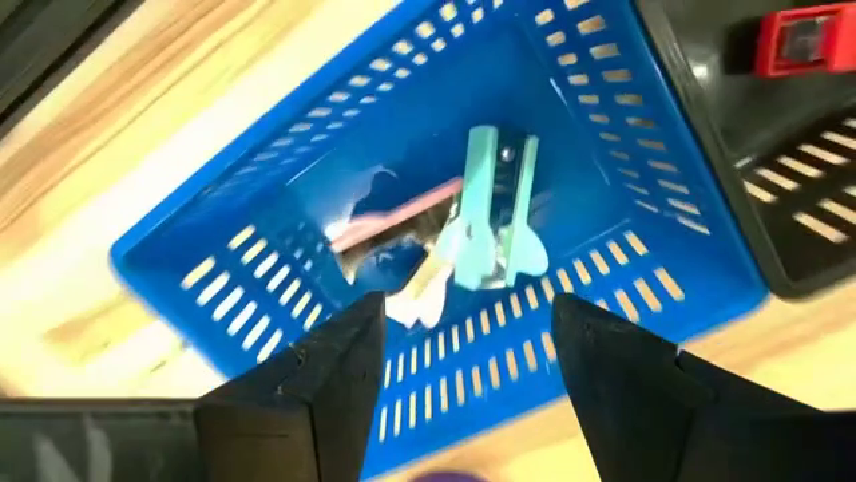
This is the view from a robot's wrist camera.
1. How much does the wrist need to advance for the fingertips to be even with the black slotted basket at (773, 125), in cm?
5.4 centimeters
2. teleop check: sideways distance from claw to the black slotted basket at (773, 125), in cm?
10.6 centimeters right
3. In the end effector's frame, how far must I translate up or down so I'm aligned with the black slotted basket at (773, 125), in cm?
4.4 centimeters up
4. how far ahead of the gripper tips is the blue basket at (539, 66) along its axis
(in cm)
6.1 centimeters
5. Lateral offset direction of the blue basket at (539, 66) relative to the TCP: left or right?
Right
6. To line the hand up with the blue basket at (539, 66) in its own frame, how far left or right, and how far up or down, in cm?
2.6 centimeters right and 6.3 centimeters up
